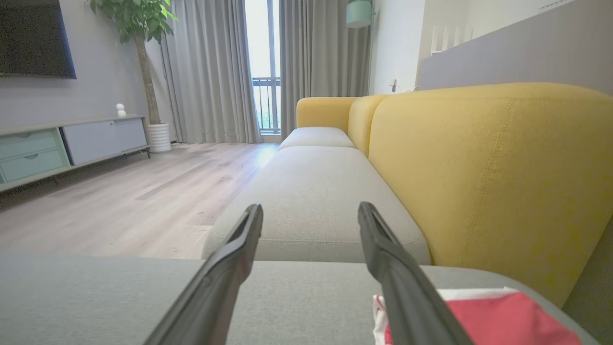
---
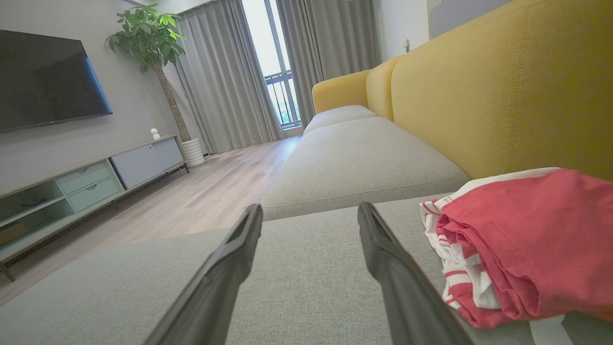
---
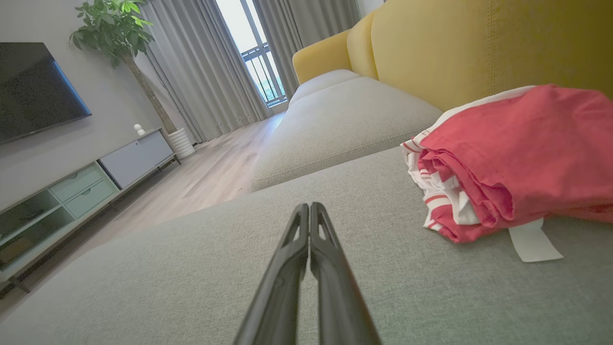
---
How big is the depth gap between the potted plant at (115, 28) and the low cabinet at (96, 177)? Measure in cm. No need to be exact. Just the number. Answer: 52
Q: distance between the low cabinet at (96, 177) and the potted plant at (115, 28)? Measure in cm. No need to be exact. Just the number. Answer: 175
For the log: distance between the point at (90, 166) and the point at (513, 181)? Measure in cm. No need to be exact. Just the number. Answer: 260
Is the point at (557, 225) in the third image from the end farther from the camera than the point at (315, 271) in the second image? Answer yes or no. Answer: yes
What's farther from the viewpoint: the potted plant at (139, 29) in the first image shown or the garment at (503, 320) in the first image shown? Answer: potted plant
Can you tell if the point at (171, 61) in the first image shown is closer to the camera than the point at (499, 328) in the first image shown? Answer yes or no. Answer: no
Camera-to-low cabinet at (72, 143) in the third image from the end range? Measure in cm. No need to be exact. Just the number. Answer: 182
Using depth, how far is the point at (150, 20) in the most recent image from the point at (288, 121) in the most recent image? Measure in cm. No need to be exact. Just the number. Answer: 359
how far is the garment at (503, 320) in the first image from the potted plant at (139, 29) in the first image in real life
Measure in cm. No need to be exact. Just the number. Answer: 368
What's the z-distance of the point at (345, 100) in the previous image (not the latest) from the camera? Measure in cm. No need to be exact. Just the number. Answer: 259
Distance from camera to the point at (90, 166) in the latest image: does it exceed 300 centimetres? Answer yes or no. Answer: no
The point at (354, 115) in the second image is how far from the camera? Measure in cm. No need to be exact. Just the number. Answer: 170
